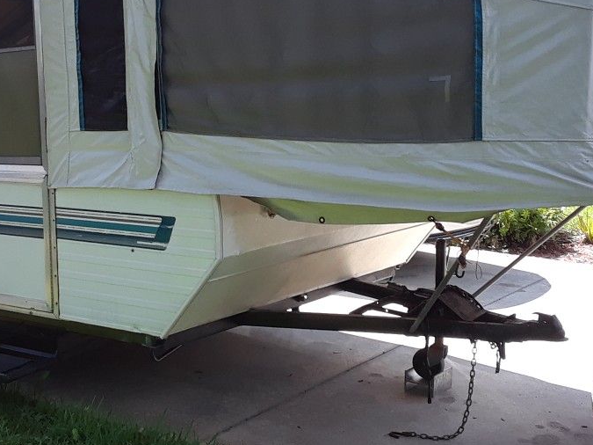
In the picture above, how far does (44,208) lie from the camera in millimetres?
5128

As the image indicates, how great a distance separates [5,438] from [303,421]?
1.63 metres

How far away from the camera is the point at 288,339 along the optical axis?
676cm

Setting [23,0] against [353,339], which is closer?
[23,0]

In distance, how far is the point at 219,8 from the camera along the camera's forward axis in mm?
4448

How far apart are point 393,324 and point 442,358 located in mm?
706

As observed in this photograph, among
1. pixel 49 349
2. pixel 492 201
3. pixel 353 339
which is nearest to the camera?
pixel 492 201

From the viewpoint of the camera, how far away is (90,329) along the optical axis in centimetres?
516

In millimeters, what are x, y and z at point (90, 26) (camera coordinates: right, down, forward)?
(-1115, -1056, 4876)

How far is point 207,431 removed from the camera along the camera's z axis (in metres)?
5.03

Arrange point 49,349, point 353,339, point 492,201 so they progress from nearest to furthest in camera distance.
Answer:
1. point 492,201
2. point 49,349
3. point 353,339

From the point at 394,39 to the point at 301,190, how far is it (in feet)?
2.66

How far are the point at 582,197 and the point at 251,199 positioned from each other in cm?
160

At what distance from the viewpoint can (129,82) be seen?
4751mm

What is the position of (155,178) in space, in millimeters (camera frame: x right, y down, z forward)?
(-730, -224, 4694)

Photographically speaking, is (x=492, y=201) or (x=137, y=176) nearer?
(x=492, y=201)

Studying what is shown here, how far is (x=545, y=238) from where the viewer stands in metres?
4.76

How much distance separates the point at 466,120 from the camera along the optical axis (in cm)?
395

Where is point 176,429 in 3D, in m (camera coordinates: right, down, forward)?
(-0.66, 1.13, 5.02)

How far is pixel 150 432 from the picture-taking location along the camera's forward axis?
15.5 ft

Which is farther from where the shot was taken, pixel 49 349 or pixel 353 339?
pixel 353 339

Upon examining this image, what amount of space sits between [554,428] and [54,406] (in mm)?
2773

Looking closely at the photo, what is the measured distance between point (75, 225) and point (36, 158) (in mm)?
501
